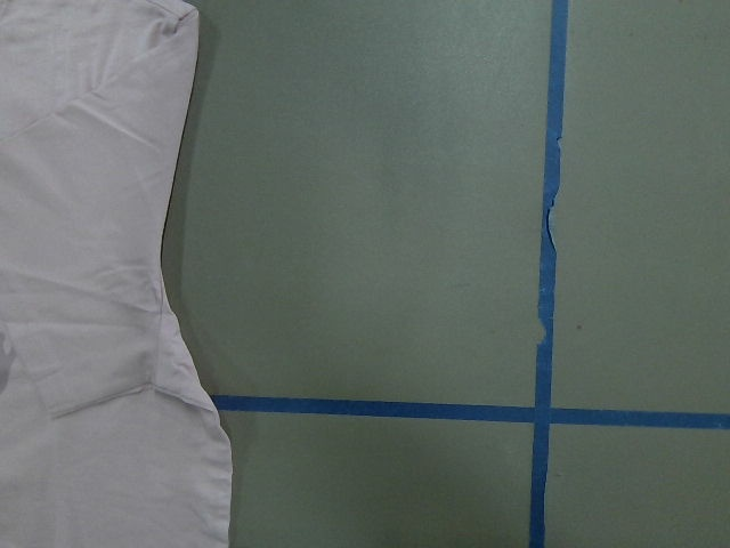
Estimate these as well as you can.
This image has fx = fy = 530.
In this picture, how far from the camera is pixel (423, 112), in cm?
Somewhere near 33.8 cm.
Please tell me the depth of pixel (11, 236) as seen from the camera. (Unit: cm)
Approximately 34.4 cm.
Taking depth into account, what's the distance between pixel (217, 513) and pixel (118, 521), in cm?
They're about 6.5 cm apart.
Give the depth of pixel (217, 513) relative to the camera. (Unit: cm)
Depth: 34.0 cm.
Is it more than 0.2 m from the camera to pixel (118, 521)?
yes
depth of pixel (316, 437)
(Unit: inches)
The depth is 13.4 in.
